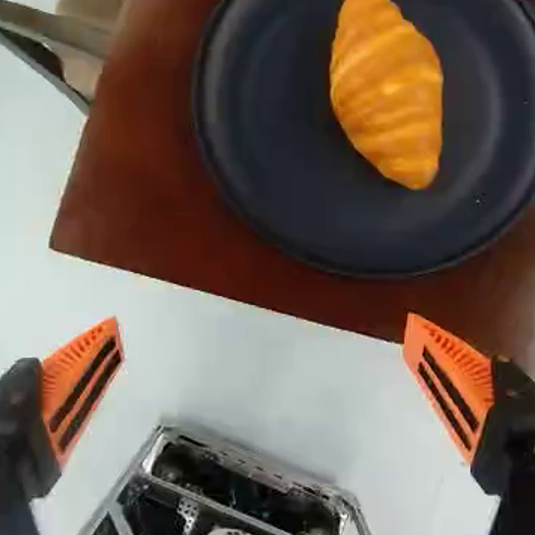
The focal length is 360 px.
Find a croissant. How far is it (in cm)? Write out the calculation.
Location: (386, 69)
Edge pixels: (329, 82), (442, 85)
Span in pixels = sqrt((442 - 329)^2 + (85 - 82)^2) = 113 px
True span: about 6.9 cm
Distance from the camera = focal length * true span / span in pixels = 360 * 6.9 / 113 = 22.0 cm
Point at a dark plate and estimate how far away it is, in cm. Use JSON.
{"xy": [280, 155], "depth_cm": 25.8}
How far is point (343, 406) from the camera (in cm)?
92.2
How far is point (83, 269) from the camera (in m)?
0.95
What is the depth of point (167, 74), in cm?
26.7
